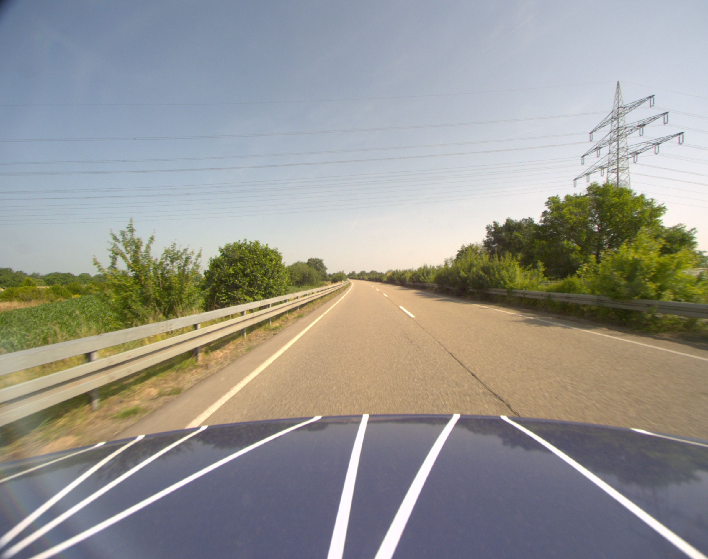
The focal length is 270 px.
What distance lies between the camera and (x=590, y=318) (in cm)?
807

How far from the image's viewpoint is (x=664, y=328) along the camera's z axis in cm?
595

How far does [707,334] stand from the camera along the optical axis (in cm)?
569

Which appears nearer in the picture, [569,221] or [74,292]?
[569,221]

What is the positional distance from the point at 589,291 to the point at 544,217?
1933 inches

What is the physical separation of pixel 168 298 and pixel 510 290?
14.5 metres

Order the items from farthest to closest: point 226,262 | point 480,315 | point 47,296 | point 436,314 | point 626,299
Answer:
1. point 47,296
2. point 226,262
3. point 436,314
4. point 480,315
5. point 626,299

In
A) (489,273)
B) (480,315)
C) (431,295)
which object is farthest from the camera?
(431,295)

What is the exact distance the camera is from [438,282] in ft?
75.5

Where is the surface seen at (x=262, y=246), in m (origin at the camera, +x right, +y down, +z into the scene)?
(-4.60, -1.66, 13.91)

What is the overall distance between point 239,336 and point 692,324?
33.6 ft

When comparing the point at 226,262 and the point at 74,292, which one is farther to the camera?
the point at 74,292

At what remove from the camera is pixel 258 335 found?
8590 millimetres

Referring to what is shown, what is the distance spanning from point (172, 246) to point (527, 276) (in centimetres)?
1606

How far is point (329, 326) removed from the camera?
9656 millimetres

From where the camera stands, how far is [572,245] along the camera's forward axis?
39.9 meters

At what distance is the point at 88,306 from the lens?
2753cm

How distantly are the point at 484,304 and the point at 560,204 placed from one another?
152ft

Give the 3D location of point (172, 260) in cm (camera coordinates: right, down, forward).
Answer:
(-653, -66, 1002)

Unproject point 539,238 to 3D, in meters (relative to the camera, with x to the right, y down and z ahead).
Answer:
(33.61, -7.29, 47.06)

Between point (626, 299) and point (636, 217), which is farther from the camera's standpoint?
point (636, 217)

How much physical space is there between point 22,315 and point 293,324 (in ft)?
85.2

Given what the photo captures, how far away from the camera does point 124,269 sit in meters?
9.73
